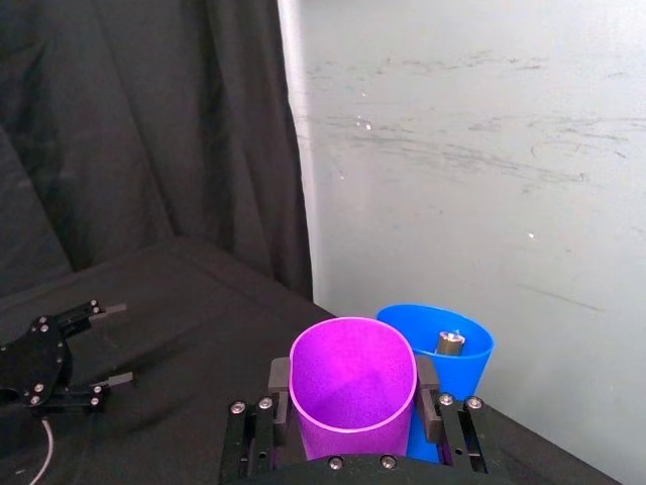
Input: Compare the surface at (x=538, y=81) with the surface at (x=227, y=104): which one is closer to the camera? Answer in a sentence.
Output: The nearer to the camera, of the surface at (x=538, y=81) and the surface at (x=227, y=104), is the surface at (x=538, y=81).
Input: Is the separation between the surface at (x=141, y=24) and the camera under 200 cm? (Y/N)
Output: Y
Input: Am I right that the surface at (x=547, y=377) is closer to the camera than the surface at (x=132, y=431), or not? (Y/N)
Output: N
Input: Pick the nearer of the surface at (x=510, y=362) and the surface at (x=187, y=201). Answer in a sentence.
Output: In the comparison between the surface at (x=510, y=362) and the surface at (x=187, y=201), the closer to the camera is the surface at (x=510, y=362).
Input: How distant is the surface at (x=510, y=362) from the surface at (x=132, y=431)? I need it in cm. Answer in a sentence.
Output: Between the surface at (x=132, y=431) and the surface at (x=510, y=362), the distance is 61.1 cm.
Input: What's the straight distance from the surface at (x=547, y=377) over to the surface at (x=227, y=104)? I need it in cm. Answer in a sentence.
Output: Going straight from the surface at (x=547, y=377) to the surface at (x=227, y=104) covers 77.2 cm.
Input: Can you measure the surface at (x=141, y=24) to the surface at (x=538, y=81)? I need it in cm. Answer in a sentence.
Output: Between the surface at (x=141, y=24) and the surface at (x=538, y=81), the distance is 62.6 cm.
